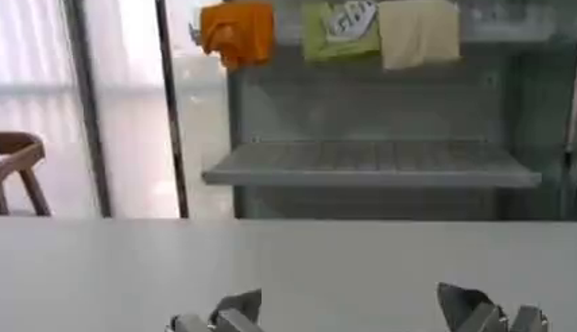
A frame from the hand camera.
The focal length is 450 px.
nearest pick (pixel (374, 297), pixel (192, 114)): pixel (374, 297)
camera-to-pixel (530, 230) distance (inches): 22.6
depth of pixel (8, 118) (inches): 81.8
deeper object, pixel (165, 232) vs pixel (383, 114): pixel (383, 114)
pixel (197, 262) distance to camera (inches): 21.2
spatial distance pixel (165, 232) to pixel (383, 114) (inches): 39.9
